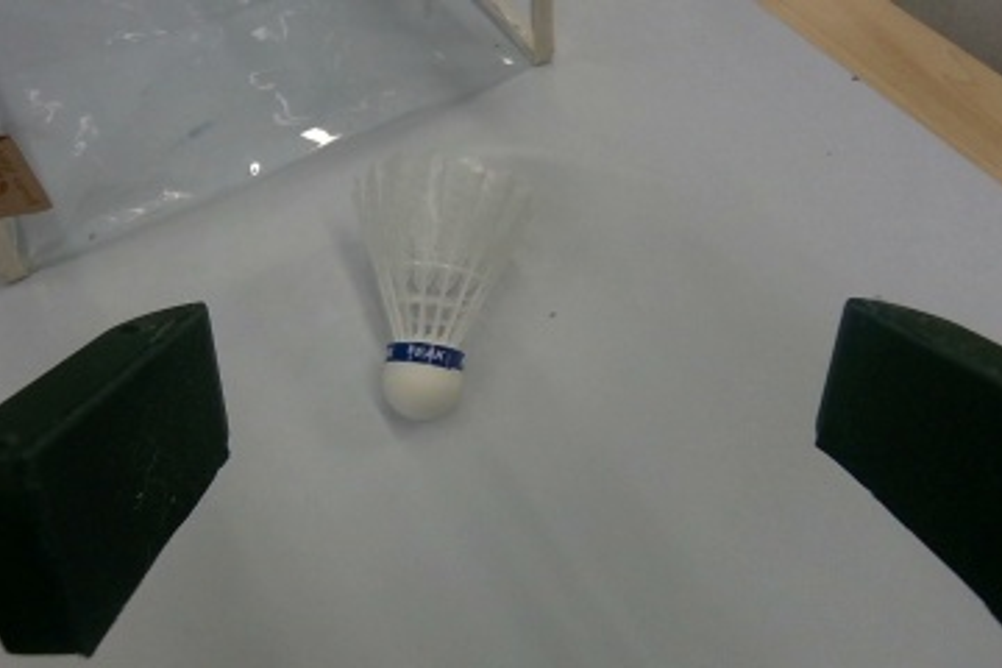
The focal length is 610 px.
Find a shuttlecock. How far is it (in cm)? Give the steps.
Location: (430, 296)
Opposite edges: (442, 154), (442, 416)
Size in the image = 416 - 154 = 262 px
Physical size: about 8.2 cm
Distance = focal length * physical size / size in the image = 610 * 8.2 / 262 = 19.1 cm
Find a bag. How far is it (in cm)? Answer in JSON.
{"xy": [171, 96], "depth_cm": 26.7}
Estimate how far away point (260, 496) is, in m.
0.19
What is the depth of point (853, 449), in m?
0.08
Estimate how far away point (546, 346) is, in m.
0.22
